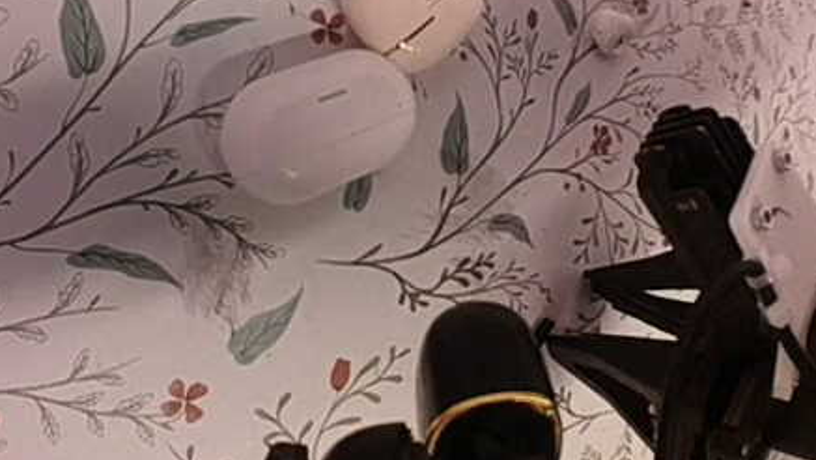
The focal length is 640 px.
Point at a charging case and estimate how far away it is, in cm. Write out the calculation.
Location: (320, 124)
Opposite edges: (298, 65), (338, 186)
Apparent size = sqrt((338 - 298)^2 + (186 - 65)^2) = 127 px
Real size: about 3.9 cm
Distance = focal length * real size / apparent size = 640 * 3.9 / 127 = 19.7 cm
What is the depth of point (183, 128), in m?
0.19
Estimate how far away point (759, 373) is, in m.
0.17
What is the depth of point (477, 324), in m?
0.11
